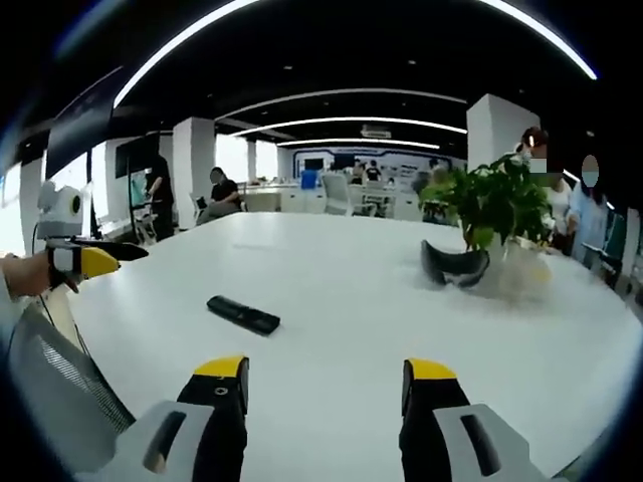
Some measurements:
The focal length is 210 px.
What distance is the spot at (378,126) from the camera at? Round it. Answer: That's 479 centimeters.
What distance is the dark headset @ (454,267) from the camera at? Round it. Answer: That's 44 centimeters.
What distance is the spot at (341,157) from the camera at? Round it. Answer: That's 519 centimeters.
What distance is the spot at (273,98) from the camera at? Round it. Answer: That's 297 centimeters.
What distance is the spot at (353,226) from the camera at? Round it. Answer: That's 91 centimeters.
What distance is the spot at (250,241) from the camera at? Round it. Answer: That's 73 centimeters.
